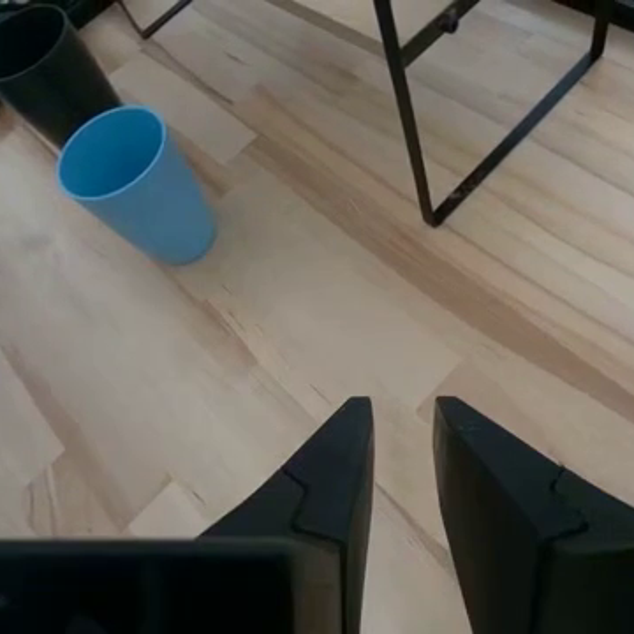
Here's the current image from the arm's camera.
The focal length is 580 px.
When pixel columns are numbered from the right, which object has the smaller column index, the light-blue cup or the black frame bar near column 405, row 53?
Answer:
the black frame bar
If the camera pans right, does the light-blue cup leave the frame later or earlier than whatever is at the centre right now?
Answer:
earlier
